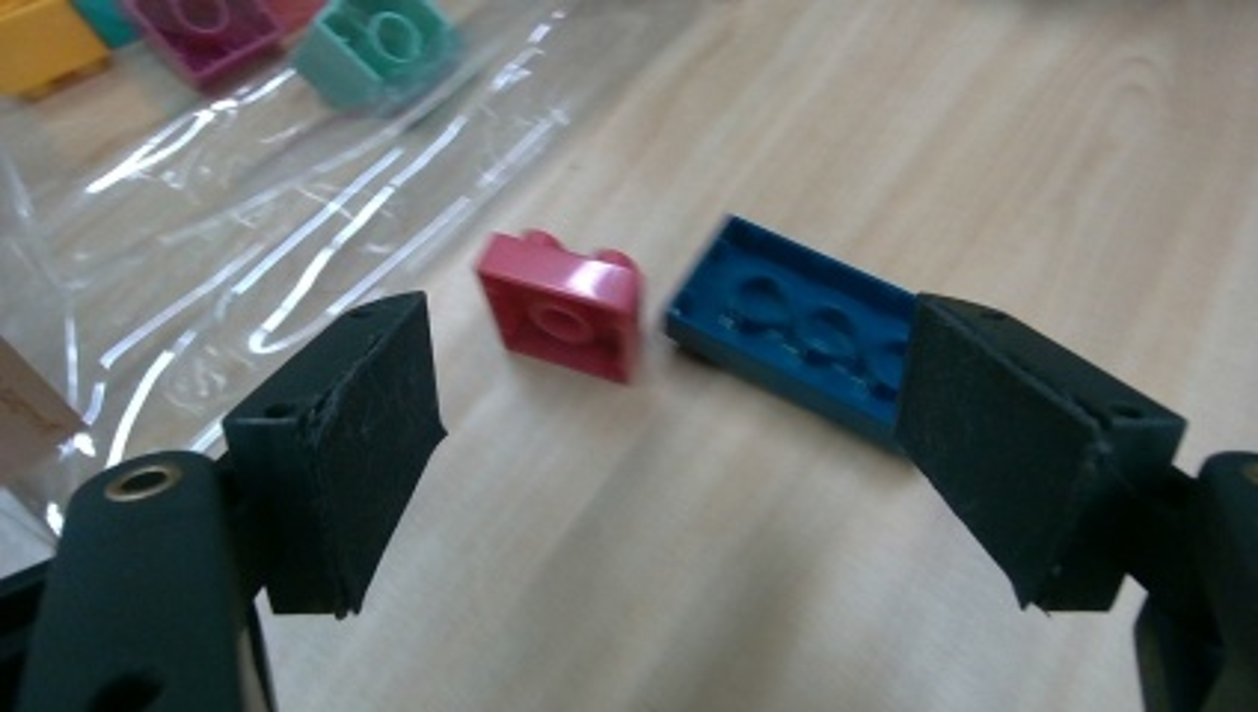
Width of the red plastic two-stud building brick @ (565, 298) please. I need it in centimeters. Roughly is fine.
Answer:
Somewhere near 3cm.
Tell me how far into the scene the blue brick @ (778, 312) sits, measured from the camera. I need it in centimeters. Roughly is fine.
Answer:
It's about 14cm away.
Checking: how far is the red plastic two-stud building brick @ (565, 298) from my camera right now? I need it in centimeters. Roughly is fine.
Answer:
Around 12cm.
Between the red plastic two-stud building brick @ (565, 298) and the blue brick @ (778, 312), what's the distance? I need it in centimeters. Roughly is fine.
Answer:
It's about 5cm.
